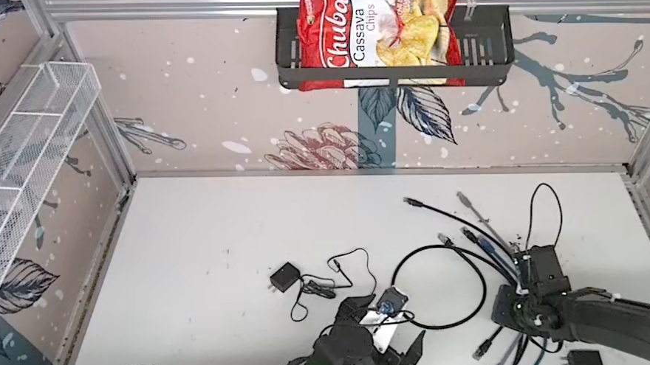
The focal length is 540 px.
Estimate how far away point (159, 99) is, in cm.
114.0
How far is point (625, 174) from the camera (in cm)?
127.3
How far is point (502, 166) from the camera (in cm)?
129.8
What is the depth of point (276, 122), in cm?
119.6
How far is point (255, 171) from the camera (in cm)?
128.4
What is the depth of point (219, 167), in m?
1.280
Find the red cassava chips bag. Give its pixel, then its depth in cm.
(342, 23), 90.9 cm
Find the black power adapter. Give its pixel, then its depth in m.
(284, 276), 1.040 m
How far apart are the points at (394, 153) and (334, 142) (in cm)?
14.5
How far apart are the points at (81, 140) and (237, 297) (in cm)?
48.7
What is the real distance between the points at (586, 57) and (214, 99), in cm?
77.4
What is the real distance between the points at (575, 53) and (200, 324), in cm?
90.6
